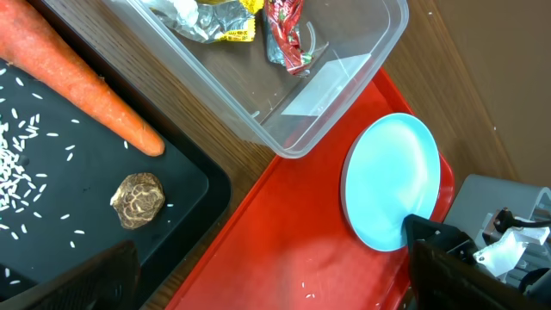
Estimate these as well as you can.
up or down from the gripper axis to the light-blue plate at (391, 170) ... down
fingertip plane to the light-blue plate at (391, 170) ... 10.7 inches
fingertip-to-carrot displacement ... 6.1 inches left, 2.2 inches up and 4.7 inches forward
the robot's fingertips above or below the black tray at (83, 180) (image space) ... below
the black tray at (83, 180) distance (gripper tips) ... 8.0 inches
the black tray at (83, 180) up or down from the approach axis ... down
